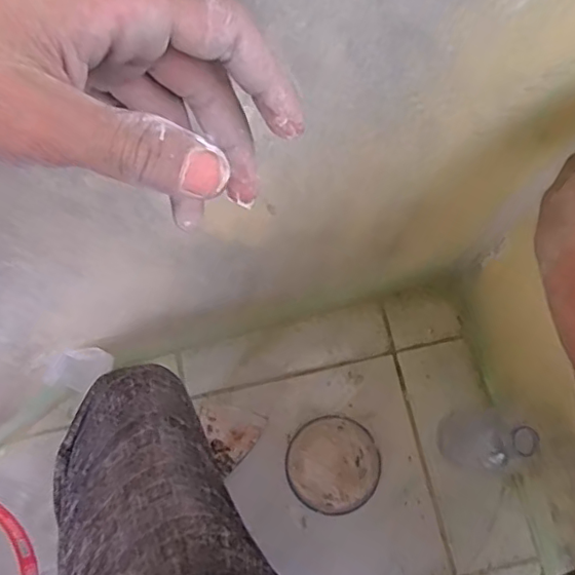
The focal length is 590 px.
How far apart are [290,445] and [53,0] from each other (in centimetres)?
70.2

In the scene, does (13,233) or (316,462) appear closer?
(13,233)

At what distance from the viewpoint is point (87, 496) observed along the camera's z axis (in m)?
0.535

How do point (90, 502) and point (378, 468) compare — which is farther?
point (378, 468)

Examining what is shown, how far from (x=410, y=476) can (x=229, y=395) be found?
26.4 centimetres

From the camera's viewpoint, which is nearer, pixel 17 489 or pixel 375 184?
pixel 375 184

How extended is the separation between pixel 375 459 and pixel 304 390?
131 millimetres

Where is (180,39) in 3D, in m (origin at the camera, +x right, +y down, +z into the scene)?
(-0.036, -0.082, 0.195)

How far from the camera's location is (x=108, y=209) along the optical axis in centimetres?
39.1

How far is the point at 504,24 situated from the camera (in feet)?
0.997

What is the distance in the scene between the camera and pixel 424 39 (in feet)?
0.983

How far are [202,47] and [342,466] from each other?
0.673 m

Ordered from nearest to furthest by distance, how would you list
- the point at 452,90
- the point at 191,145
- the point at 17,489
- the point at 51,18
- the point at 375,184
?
1. the point at 51,18
2. the point at 191,145
3. the point at 452,90
4. the point at 375,184
5. the point at 17,489

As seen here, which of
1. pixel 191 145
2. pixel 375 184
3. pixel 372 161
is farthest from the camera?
pixel 375 184

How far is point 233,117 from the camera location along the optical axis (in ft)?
0.779

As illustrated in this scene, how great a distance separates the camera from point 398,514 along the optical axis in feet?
2.492

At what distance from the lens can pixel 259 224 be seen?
0.485m

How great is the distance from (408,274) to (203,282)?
0.291 m

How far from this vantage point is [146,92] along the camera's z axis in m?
0.232

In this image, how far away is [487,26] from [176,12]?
185 mm

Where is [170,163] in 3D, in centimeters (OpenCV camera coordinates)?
(-3.7, -3.9, 18.6)

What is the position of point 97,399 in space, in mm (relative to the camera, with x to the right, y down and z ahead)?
(-194, 114, 595)

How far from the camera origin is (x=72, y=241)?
0.423 metres
